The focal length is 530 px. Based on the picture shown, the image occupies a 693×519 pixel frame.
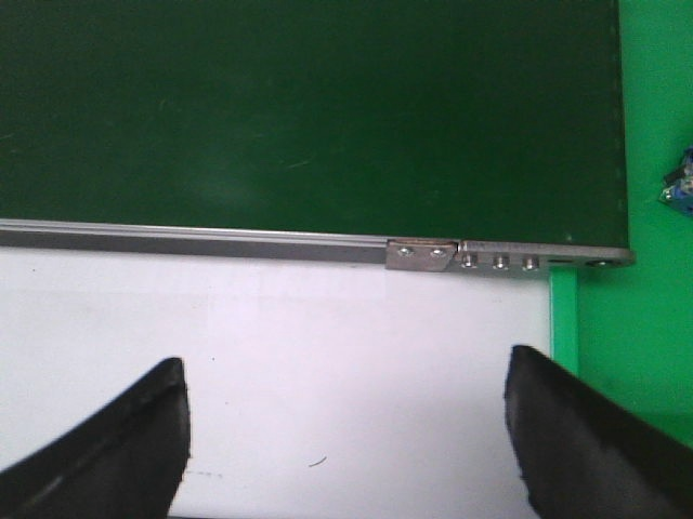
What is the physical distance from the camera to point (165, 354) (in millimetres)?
312

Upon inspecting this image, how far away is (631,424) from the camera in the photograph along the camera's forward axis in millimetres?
82

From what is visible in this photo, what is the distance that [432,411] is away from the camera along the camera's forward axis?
303 mm

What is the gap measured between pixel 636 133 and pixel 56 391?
0.376m

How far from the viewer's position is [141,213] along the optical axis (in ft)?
0.848

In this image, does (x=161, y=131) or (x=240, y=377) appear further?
(x=240, y=377)

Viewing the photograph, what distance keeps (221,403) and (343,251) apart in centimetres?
11.6

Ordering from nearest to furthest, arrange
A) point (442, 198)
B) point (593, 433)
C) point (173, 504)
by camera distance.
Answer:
point (593, 433)
point (442, 198)
point (173, 504)

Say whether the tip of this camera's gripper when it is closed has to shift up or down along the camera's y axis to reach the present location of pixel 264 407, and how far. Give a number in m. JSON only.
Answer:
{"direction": "down", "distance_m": 0.060}

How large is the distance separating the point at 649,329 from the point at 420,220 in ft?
0.517

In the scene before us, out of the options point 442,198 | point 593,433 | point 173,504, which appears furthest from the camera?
point 173,504

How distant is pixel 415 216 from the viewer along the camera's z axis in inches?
10.00

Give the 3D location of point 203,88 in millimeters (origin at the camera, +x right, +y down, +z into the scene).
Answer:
(-70, -80, 268)

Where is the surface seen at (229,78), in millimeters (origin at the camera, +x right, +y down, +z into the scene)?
(-57, -85, 269)

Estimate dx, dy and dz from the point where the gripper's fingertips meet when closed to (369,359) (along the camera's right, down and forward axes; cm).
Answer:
(1.3, 3.4, 19.3)

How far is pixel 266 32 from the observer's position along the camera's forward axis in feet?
0.896

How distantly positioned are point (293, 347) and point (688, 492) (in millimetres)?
260

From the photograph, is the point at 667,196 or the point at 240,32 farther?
the point at 667,196

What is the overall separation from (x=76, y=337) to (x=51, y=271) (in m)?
0.044

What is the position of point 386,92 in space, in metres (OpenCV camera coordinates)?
(0.021, -0.077, 0.265)

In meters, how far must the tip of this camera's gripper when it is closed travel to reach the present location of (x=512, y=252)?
0.154

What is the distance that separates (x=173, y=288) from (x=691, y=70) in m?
0.345

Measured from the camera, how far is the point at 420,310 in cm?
31.5

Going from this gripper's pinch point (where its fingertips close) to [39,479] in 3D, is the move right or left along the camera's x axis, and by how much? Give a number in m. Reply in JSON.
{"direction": "left", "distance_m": 0.043}

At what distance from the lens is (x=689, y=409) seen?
29.6cm

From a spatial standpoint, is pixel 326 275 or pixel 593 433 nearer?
pixel 593 433

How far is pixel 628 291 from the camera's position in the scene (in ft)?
1.015
